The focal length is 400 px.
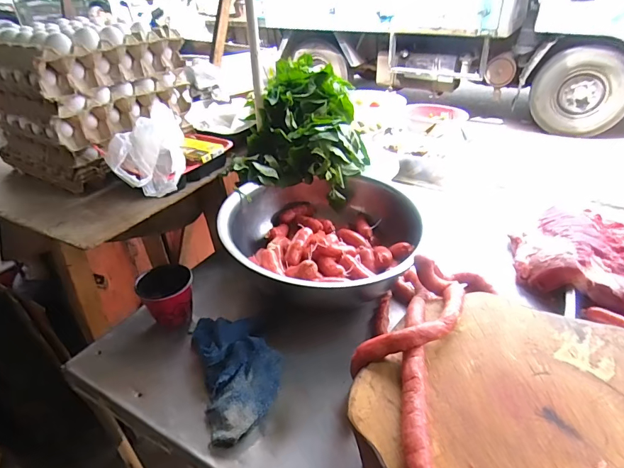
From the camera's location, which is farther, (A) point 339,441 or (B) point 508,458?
(A) point 339,441

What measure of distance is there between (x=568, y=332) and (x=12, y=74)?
38.16 inches

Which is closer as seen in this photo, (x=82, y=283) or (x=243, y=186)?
(x=243, y=186)

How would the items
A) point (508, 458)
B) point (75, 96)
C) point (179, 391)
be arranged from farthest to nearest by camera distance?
point (75, 96), point (179, 391), point (508, 458)

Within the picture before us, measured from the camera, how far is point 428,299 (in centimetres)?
60.2

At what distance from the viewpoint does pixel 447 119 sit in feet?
4.66

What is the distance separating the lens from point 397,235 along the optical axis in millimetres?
794

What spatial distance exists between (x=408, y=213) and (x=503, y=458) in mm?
452

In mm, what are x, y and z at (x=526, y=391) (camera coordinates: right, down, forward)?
(253, 185, 462)

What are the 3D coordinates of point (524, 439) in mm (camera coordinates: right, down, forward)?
(225, 217, 414)

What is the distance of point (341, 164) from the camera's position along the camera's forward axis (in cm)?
82.9

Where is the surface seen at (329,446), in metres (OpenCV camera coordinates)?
(0.023, 0.274, 0.515)

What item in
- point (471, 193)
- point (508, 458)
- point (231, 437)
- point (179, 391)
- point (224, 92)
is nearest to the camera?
point (508, 458)

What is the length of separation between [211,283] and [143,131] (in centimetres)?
29.1

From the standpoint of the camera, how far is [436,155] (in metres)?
1.11

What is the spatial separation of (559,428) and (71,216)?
0.77 m

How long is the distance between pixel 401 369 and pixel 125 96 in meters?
0.69

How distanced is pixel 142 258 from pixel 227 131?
26.23 inches

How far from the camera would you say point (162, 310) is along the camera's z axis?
2.104 ft

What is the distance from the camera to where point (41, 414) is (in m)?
1.10

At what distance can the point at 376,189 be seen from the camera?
81.1 centimetres

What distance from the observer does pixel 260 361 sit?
583 millimetres
